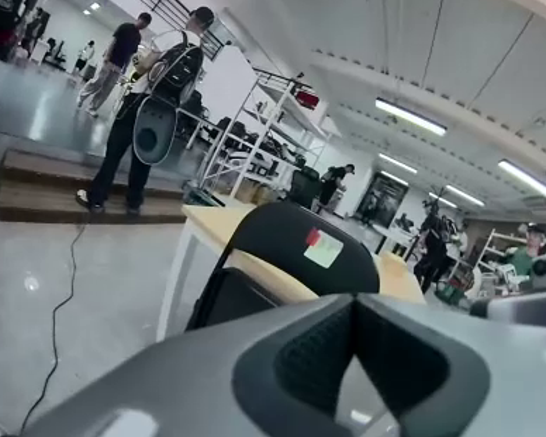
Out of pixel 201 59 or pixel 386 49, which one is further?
pixel 386 49

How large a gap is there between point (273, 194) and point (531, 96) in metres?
3.697

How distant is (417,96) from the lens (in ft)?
6.962

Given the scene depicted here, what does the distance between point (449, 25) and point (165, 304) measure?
9.220ft

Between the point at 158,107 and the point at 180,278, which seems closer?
the point at 180,278

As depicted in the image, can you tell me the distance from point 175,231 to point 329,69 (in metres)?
3.053

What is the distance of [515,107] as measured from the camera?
112.1 cm

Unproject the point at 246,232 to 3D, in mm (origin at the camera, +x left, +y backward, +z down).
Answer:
(75, -638, 40)

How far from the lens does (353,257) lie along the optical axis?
50.0 centimetres

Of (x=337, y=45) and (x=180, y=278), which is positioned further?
(x=337, y=45)

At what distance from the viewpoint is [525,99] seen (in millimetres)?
931

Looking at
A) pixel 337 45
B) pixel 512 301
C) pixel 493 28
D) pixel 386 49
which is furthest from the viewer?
pixel 337 45

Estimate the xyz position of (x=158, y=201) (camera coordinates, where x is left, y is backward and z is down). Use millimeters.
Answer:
(1179, -2223, -148)

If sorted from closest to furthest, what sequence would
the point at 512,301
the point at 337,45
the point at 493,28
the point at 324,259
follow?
the point at 512,301
the point at 324,259
the point at 493,28
the point at 337,45

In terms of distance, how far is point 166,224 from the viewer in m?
2.116

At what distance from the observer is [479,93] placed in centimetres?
140.0

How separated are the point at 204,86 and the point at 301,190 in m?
6.345

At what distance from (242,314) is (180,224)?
1.828 m

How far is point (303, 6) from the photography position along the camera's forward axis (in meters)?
1.911

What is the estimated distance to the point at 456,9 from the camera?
77.3 centimetres

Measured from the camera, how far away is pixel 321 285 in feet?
1.750

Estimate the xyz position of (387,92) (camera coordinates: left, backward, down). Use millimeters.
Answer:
(-1617, -2515, -1930)

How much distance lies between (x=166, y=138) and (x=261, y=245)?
130.8 cm
